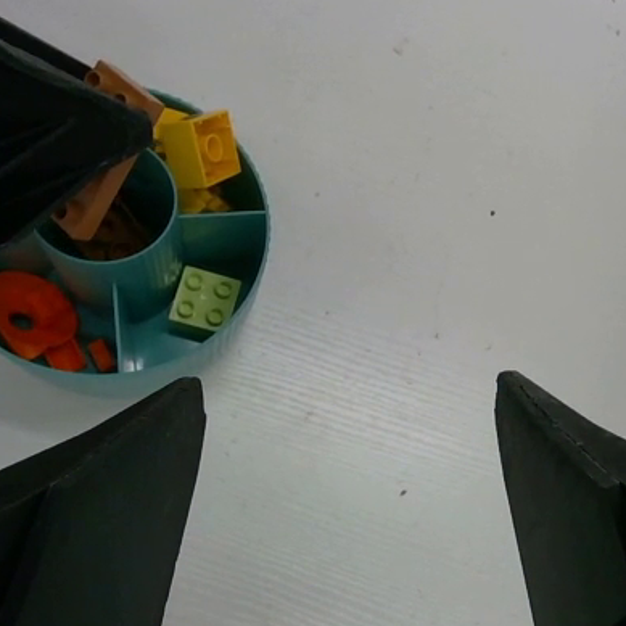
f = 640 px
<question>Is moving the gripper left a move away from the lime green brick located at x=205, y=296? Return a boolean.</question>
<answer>false</answer>
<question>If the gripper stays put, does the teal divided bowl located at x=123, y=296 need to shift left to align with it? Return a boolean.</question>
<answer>false</answer>
